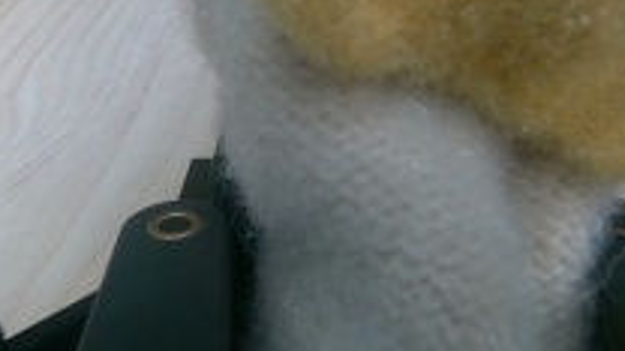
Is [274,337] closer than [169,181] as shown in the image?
Yes

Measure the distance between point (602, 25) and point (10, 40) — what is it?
0.661 ft

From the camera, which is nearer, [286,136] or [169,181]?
[286,136]

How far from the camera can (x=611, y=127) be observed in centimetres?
6.4

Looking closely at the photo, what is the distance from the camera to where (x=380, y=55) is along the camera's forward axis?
0.201ft

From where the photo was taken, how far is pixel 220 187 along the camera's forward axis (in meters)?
0.088

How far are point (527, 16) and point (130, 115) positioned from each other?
0.562 feet

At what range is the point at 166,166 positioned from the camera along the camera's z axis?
20.9 centimetres

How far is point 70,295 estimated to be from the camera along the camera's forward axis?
0.196 meters

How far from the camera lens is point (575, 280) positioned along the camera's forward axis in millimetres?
70

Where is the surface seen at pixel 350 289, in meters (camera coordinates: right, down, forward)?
(0.004, 0.011, 0.067)

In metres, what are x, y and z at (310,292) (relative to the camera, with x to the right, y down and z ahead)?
(0.000, 0.012, 0.070)

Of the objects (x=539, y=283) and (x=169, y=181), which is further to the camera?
(x=169, y=181)

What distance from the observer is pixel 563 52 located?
61 mm

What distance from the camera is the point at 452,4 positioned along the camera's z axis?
60 millimetres

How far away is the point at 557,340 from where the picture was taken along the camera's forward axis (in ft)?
0.224

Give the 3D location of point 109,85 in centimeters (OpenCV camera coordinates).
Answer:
(-6.6, -3.0, 21.3)

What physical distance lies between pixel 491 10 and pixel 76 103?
177 millimetres

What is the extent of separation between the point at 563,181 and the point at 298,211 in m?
0.028

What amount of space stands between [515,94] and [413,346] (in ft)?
0.087
